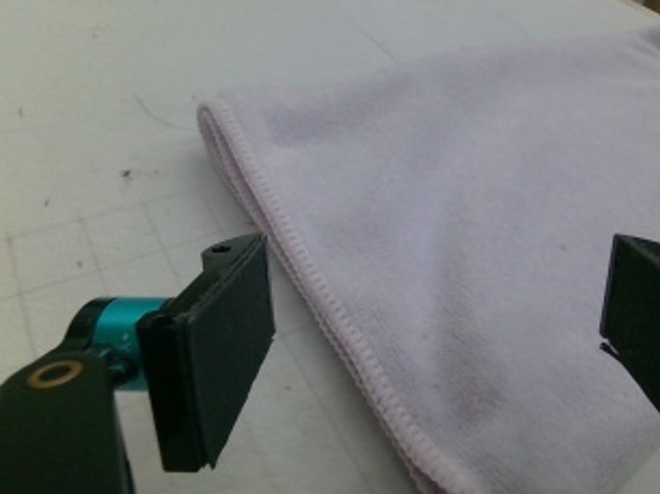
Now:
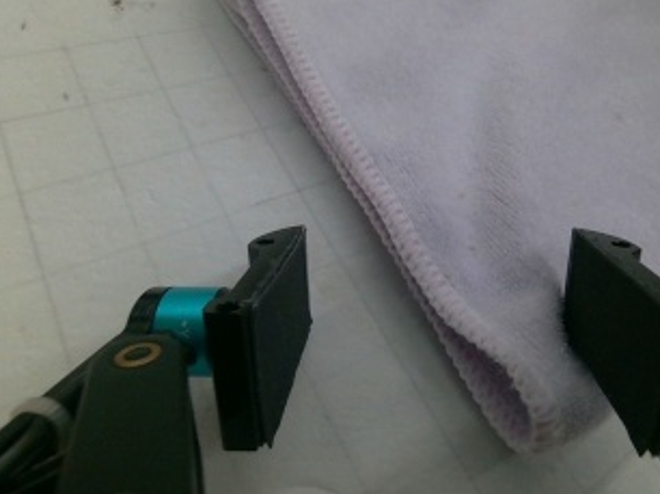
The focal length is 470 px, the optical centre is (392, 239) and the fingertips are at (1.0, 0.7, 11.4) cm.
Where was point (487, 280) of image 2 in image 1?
[450, 415]
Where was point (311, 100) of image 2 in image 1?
[292, 258]
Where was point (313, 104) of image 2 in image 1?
[294, 261]
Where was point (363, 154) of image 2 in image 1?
[337, 305]
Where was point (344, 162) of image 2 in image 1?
[321, 313]
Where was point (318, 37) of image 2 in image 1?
[297, 200]
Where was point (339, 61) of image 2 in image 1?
[316, 220]
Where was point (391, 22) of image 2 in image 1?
[359, 180]
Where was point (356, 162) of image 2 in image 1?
[332, 313]
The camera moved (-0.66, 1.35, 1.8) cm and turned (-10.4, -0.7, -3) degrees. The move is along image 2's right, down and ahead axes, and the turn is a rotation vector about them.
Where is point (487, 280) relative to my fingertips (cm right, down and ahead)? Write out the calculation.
Same point in image 1: (450, 415)
Lens distortion: small
Corrected for the turn = (450, 415) rotated by (10.4, 0.7, 3) degrees = (446, 326)
Shift in y = 326 − 280 = 46 px
Pixels from centre = 326 − 239 = 87 px
Depth = (focal length × move down − pixels from centre × move ahead) ÷ shift = (470 × 1.35 − 87 × 1.8) ÷ 46 = (634.5 − 156.6) ÷ 46 = 477.9 ÷ 46 = 10.4 cm
Right of the camera = (x − centre x) × depth ÷ focal length = (487 − 392) × 10.4 ÷ 470 = 2.1 cm
Down from the camera = (y − centre y) × depth ÷ focal length = (280 − 239) × 10.4 ÷ 470 = 0.9 cm
Offset = (right, down, depth) − fingertips = (2.1, 0.9, 10.4) − (1.0, 0.7, 11.4) = (1.1, 0.2, -1.0) cm
Is that point where the fingertips would close? yes
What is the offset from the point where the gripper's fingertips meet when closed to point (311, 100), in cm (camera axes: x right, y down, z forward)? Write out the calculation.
Same point in image 1: (292, 258)
Lens distortion: small
Corrected for the turn = (292, 258) rotated by (10.4, 0.7, 3) degrees = (298, 167)
Shift in y = 167 − 100 = 67 px
Pixels from centre = 167 − 239 = -72 px
Depth = (focal length × move down − pixels from centre × move ahead) ÷ shift = (470 × 1.35 − (-72) × 1.8) ÷ 67 = (634.5 − (-129.6)) ÷ 67 = 764.1 ÷ 67 = 11.4 cm
Right of the camera = (x − centre x) × depth ÷ focal length = (311 − 392) × 11.4 ÷ 470 = -2.0 cm
Down from the camera = (y − centre y) × depth ÷ focal length = (100 − 239) × 11.4 ÷ 470 = -3.4 cm
Offset = (right, down, depth) − fingertips = (-2.0, -3.4, 11.4) − (1.0, 0.7, 11.4) = (-3.0, -4.1, 0.0) cm
Is that point where the fingertips would close? no
